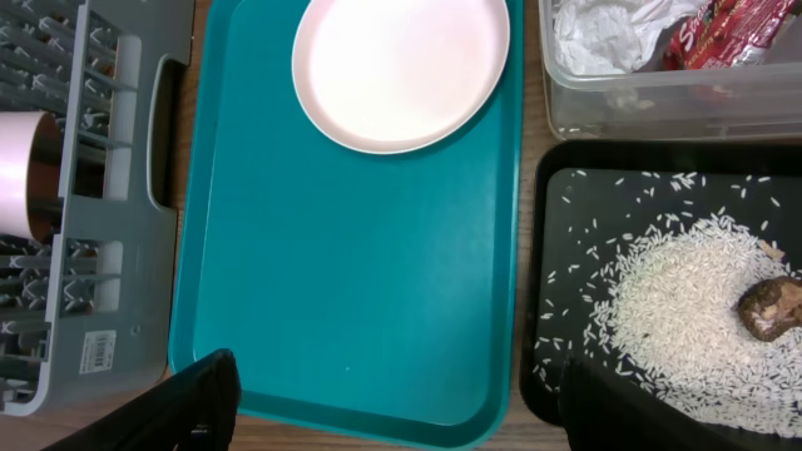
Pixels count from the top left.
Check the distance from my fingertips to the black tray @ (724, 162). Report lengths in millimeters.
294 mm
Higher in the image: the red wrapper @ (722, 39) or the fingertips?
the red wrapper @ (722, 39)
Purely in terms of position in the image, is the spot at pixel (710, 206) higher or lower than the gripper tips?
higher
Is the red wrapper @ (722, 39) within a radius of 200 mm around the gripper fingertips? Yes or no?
no
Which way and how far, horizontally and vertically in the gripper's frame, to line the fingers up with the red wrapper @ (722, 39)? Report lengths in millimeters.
220 mm to the right; 71 mm up
